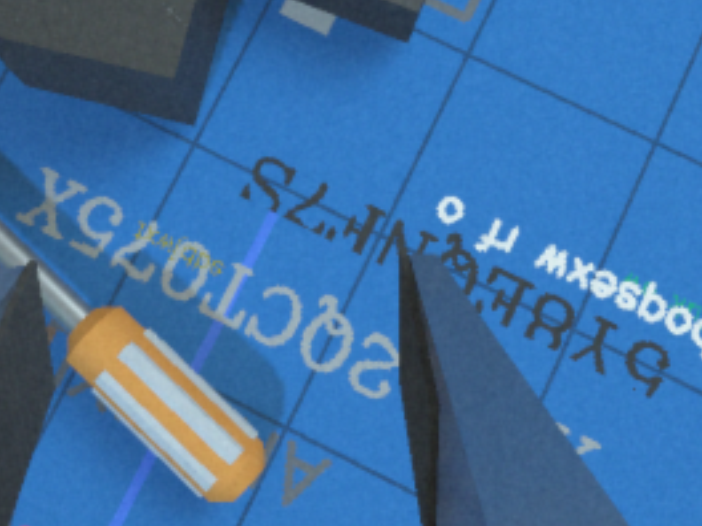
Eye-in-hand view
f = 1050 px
camera-to-screwdriver near column 105, row 344 distance: 8 inches
camera range to the point at column 301, row 86: 8 inches
the point at column 187, row 429 / the point at column 655, row 391 distance: 4 inches
point-to-point distance the point at column 309, row 519–the screwdriver near column 105, row 344: 2 inches
the point at column 187, row 429 depth (from camera): 8 inches
